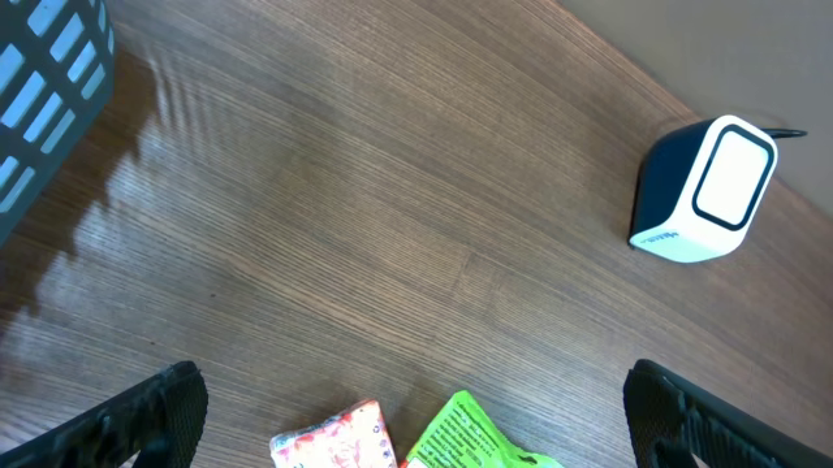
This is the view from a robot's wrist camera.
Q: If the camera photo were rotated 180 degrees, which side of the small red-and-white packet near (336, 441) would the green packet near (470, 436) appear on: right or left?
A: Left.
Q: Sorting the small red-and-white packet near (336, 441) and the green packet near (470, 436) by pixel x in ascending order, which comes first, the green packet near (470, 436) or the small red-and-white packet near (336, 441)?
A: The small red-and-white packet.
